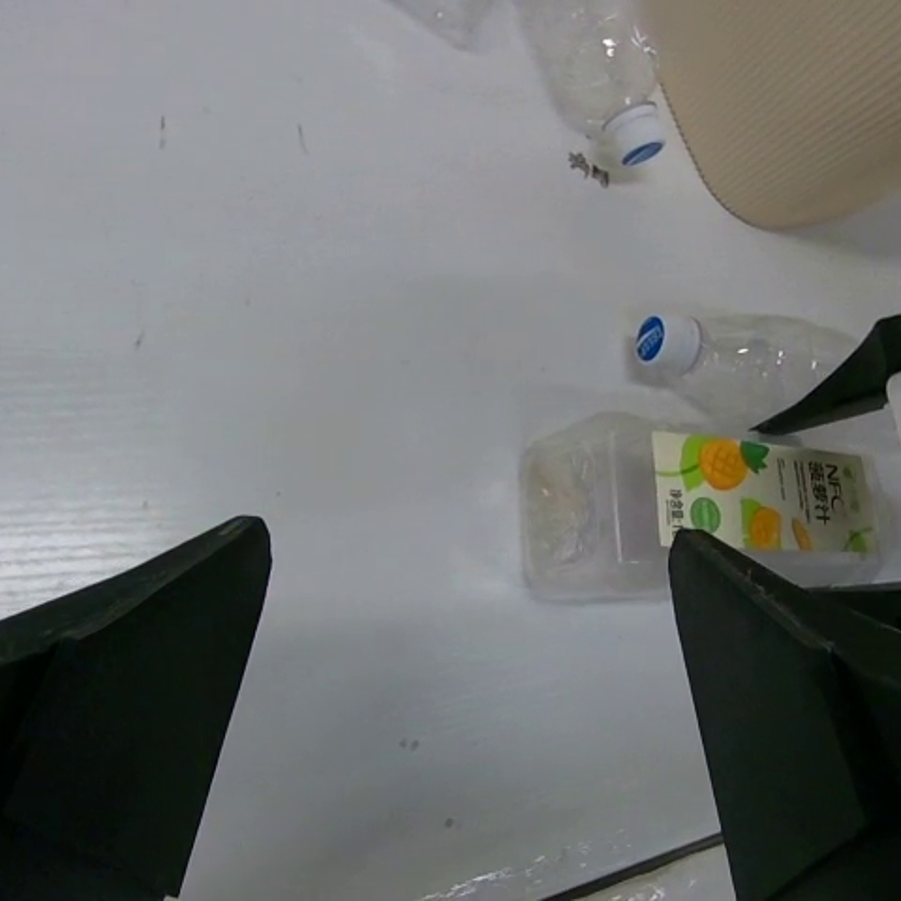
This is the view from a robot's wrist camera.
What's the forward offset of the small white cap located at <635, 139> from the fingertips along the tool axis? Round it. Answer: 32cm
Find: distance between gripper tips and the bottle located at <590, 45>. Round it. Answer: 37cm
how much to nudge the hand left or right for the small white cap located at <635, 139>
Round it. Answer: right by 8cm
